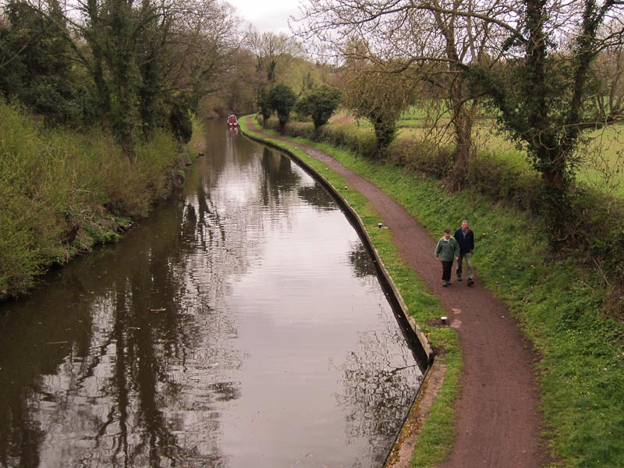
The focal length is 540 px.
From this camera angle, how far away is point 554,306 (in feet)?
36.9

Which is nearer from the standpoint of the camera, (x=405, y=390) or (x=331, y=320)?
(x=405, y=390)

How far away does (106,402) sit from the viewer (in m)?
9.65

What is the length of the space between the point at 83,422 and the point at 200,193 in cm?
2215

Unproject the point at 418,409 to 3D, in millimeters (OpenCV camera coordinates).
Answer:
(1698, 2793, 8633)

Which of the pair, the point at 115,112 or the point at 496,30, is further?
the point at 115,112

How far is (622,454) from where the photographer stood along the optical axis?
271 inches

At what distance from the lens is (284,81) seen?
6228 centimetres

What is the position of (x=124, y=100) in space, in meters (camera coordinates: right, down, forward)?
(-8.94, -6.38, 25.80)

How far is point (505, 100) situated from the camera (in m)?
13.9

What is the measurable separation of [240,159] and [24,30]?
20.2m

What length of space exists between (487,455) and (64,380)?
308 inches

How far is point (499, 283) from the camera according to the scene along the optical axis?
1354 centimetres

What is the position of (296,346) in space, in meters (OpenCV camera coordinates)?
(-0.33, 2.43, 11.65)

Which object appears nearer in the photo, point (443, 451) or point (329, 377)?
point (443, 451)

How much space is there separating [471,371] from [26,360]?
894 cm

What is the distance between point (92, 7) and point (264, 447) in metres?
23.2

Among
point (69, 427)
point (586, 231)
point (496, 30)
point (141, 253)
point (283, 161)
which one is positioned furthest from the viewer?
point (283, 161)

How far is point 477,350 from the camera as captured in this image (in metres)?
10.4

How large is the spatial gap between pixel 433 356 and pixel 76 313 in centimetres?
903

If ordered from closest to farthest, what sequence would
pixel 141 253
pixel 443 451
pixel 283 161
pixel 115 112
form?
pixel 443 451 → pixel 141 253 → pixel 115 112 → pixel 283 161

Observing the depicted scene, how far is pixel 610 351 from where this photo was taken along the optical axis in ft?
29.6

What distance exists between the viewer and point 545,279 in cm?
1238
